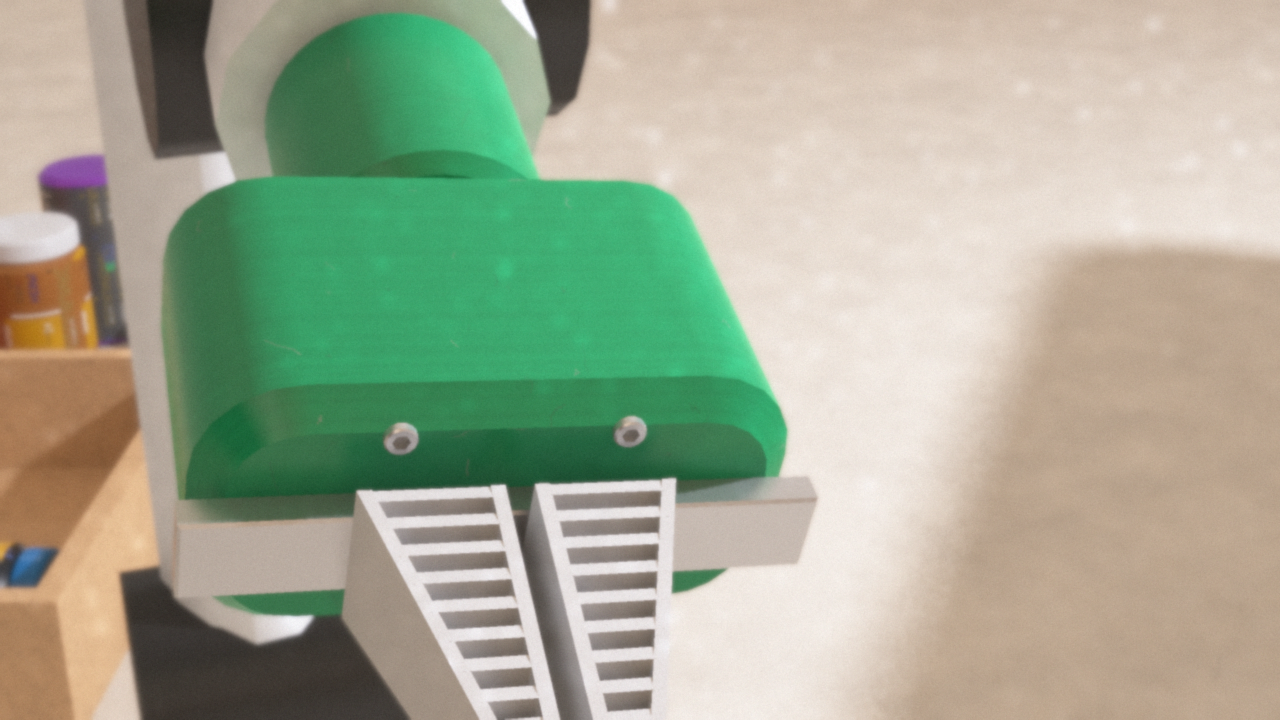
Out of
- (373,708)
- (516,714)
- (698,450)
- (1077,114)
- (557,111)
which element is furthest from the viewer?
(1077,114)

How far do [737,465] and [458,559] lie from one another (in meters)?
0.050

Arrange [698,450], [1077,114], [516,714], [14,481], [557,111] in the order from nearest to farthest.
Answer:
[516,714]
[698,450]
[557,111]
[14,481]
[1077,114]

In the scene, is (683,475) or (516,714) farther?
(683,475)

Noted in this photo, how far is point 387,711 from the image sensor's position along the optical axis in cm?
65.5

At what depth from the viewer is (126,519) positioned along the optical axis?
3.196 feet

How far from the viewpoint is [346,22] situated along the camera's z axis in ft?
1.174

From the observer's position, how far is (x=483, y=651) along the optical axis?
25.9 cm

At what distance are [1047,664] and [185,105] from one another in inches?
25.65

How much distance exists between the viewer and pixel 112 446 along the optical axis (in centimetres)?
115.9

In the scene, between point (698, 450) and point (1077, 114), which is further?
point (1077, 114)

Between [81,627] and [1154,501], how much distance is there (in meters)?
0.589

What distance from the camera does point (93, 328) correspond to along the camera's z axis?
4.160 feet

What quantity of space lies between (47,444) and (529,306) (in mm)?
930

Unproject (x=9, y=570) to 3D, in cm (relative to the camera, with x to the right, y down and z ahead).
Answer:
(-30.3, 10.1, 93.0)

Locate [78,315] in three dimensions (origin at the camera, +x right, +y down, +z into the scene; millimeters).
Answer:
(-362, -29, 1248)

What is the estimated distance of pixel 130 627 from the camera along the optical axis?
2.093ft

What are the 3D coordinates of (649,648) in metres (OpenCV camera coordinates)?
(0.001, 0.039, 0.263)

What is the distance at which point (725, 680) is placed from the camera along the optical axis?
0.936 meters

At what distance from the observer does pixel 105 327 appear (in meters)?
1.347

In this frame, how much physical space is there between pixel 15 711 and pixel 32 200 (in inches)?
34.12

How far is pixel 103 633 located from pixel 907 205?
0.864m
